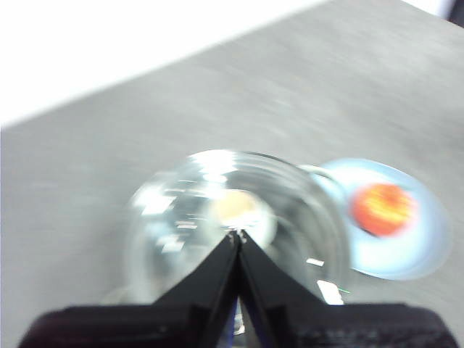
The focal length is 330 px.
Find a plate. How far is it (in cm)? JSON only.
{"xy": [428, 240], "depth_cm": 48.6}
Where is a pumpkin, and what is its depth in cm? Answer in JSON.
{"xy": [383, 206], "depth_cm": 46.1}
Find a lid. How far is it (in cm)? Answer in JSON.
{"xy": [182, 218], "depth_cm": 39.6}
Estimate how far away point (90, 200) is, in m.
0.560
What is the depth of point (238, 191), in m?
0.322
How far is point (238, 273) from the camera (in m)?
0.111
